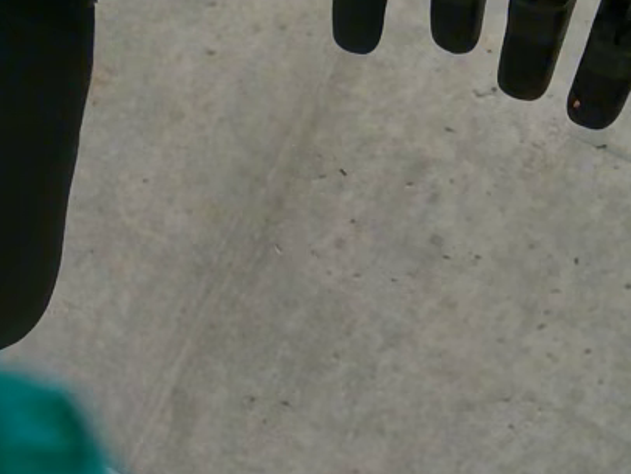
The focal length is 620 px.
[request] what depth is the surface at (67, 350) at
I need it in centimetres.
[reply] The depth is 74.2 centimetres.
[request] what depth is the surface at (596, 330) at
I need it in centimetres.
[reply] The depth is 60.7 centimetres.
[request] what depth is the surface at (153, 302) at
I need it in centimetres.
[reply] The depth is 72.3 centimetres.
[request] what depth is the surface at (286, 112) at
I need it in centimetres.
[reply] The depth is 71.0 centimetres.
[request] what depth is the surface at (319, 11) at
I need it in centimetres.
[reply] The depth is 71.2 centimetres.
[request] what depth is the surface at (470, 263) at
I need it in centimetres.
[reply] The depth is 64.4 centimetres.
